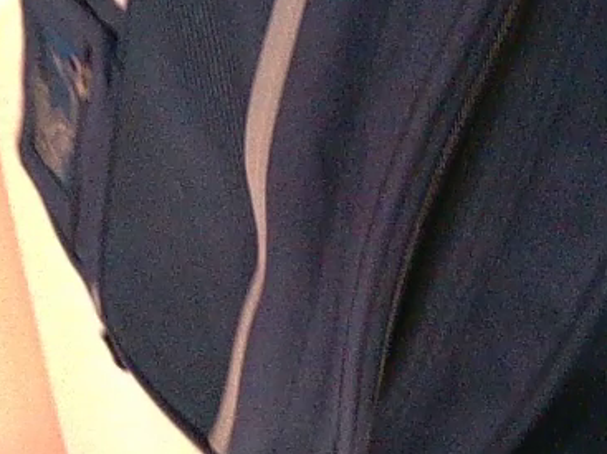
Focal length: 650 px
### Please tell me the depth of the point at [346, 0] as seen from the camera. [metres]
0.153 m

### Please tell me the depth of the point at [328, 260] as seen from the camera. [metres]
0.171 m

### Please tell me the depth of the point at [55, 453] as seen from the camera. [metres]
0.708 m

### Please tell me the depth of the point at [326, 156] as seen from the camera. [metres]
0.166 m

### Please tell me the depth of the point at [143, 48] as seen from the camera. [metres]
0.243 m

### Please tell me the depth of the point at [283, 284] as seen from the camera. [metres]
0.182 m

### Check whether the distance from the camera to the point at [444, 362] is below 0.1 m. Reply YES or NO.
NO

